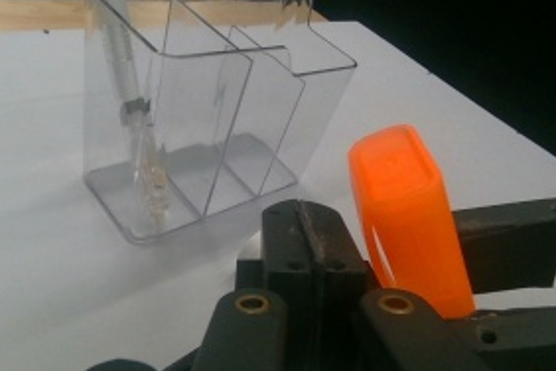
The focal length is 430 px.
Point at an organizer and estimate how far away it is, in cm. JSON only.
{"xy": [213, 93], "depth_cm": 17.2}
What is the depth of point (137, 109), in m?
0.190
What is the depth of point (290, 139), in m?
0.238
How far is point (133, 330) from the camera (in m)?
0.185
